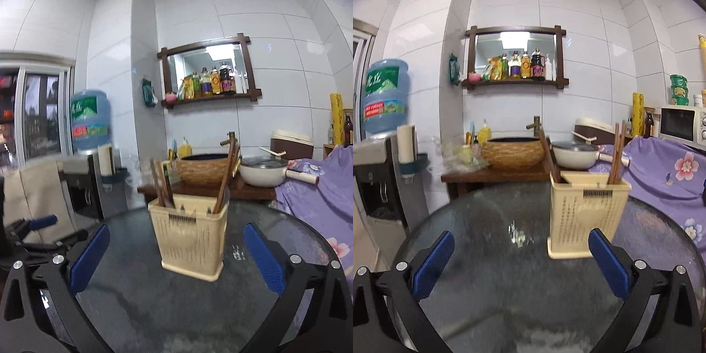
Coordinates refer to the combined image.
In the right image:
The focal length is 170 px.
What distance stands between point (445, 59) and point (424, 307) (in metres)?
1.08

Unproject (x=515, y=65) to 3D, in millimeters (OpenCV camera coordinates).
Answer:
(-90, -779, 972)

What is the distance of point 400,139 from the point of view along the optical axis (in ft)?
1.83

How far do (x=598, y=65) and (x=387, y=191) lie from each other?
5.465 ft

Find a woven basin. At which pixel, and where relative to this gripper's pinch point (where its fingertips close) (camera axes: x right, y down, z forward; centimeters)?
(513,152), offset (-7.4, -15.9, 69.0)

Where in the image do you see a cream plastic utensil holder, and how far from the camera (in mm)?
(586, 214), 266 mm

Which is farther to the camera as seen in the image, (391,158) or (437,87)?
(437,87)

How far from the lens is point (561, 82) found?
105.4 cm

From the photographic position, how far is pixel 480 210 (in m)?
0.48

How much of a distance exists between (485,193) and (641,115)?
4.134 ft

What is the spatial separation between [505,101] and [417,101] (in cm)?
62.6

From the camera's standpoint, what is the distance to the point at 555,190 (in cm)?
25.5

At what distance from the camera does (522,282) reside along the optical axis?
0.25m

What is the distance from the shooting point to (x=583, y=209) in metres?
0.26

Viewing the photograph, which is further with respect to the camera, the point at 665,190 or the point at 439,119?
the point at 439,119

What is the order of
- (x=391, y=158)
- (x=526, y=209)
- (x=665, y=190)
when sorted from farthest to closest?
(x=665, y=190) → (x=391, y=158) → (x=526, y=209)

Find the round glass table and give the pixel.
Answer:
(495, 272)

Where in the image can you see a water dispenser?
(384, 174)

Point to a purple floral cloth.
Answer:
(680,177)

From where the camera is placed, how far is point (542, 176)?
0.82 m

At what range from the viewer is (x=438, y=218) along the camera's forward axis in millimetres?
423

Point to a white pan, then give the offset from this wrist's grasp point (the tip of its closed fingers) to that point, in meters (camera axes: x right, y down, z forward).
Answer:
(573, 157), offset (0.231, -0.136, 0.709)

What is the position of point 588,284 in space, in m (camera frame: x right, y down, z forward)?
(0.107, 0.187, 0.233)
